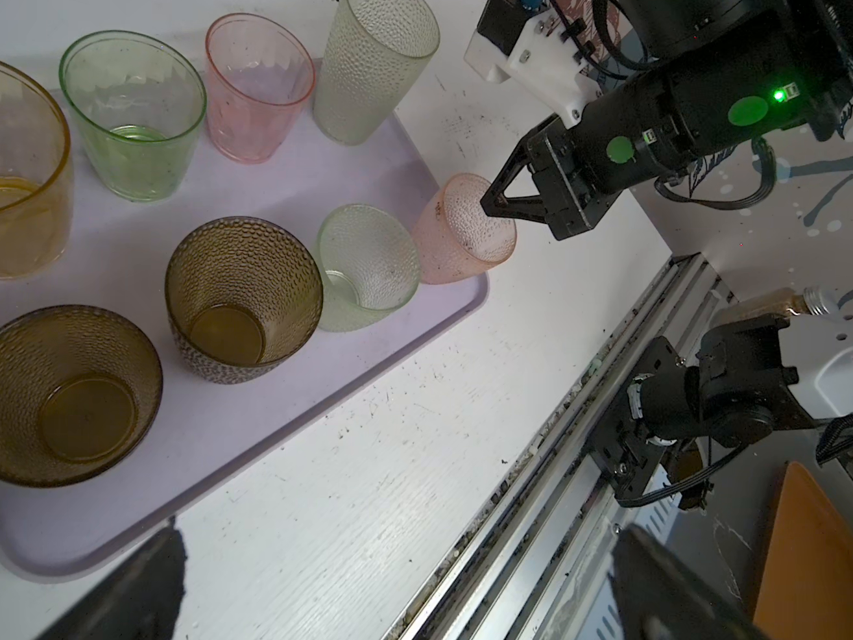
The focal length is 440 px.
Going by the photo, to move the pink dimpled tumbler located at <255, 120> to where the tray located at <56, 531> is, would you go right or left?
left
Toward the pink dimpled tumbler in the image: is the tray located at <56, 531> moved up or down?
up
